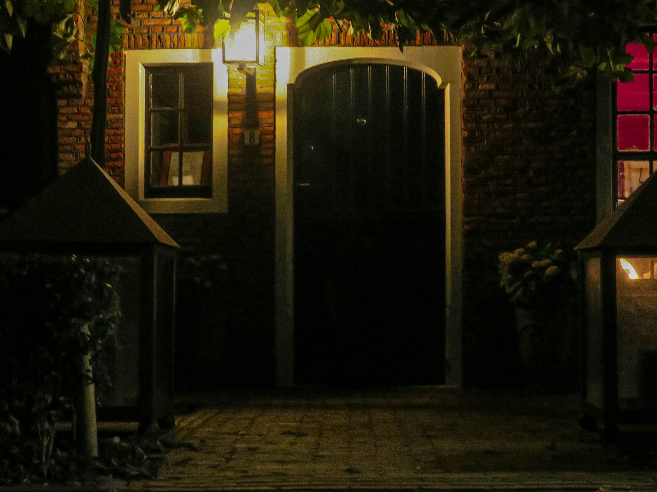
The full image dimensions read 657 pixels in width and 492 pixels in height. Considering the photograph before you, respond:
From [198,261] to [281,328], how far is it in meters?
1.14

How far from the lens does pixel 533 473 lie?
581cm

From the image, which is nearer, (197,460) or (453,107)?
(197,460)

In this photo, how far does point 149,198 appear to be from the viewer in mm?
11330

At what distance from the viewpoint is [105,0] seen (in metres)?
7.73

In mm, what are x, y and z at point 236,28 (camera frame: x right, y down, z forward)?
(-699, -1660, 8001)

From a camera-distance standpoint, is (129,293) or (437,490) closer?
(437,490)

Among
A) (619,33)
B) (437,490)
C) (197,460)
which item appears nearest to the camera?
(437,490)

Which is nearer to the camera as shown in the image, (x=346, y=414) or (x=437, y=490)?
(x=437, y=490)

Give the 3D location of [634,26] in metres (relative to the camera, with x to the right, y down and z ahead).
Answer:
(2.30, -1.65, 7.76)

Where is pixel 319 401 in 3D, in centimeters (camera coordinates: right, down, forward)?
(-8, 147, 993)

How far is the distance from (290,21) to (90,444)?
6.18 m

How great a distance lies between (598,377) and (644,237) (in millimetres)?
1035

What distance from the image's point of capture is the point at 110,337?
6.11 m

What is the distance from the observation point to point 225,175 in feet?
36.6

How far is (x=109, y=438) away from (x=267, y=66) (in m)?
5.15

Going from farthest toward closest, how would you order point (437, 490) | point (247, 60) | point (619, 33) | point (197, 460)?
point (247, 60)
point (619, 33)
point (197, 460)
point (437, 490)

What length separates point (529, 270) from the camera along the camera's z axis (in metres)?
10.2

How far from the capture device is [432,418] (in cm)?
847

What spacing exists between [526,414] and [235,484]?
3.80 metres

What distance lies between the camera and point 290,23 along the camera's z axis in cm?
1107

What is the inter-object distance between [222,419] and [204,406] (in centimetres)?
103

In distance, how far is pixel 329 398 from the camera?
10.2 m
